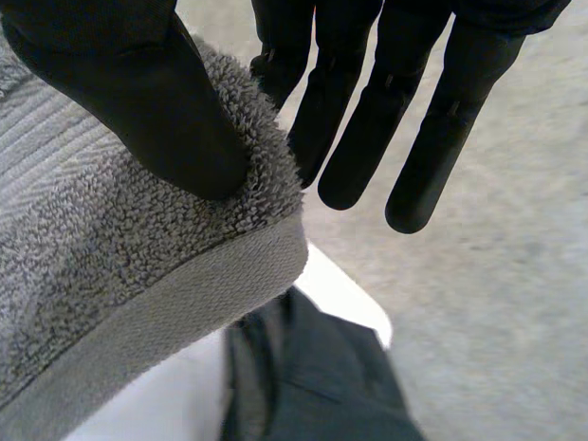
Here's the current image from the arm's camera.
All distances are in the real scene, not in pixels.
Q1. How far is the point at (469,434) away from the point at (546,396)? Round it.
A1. 18 centimeters

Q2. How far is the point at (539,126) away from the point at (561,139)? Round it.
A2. 4 centimeters

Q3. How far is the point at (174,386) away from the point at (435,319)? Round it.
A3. 52 centimeters

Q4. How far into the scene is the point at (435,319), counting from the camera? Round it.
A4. 71 centimeters

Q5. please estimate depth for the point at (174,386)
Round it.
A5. 37 centimeters

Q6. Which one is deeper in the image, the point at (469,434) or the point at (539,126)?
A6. The point at (469,434)

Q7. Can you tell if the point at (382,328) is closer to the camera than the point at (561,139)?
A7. No

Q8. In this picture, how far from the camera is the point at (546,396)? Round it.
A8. 67 centimeters

